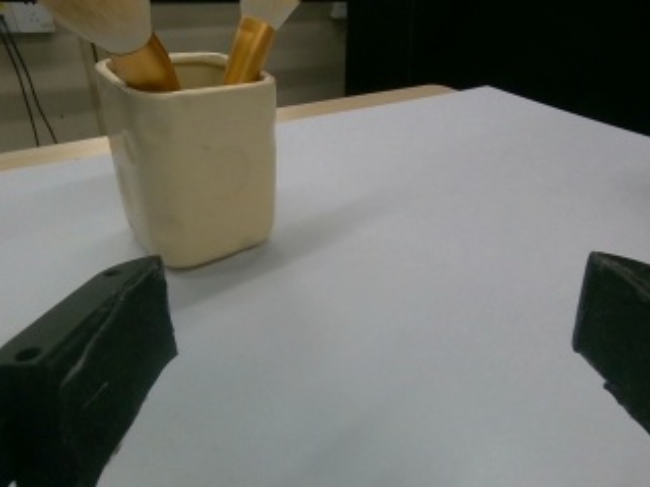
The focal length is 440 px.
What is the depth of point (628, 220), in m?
0.369
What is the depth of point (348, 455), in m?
0.181
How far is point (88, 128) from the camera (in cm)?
134.7
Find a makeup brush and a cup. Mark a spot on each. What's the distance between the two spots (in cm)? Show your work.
Makeup brush: pixel (254, 47), depth ≈ 24.1 cm
Cup: pixel (193, 134), depth ≈ 22.2 cm
Offset in the image plane ≈ 5.9 cm
Depth offset = 24.1 - 22.2 = 1.9 cm
Straight-line distance = sqrt(offset in the image plane^2 + depth offset^2) = sqrt(5.9^2 + 1.9^2) = 6.2 cm
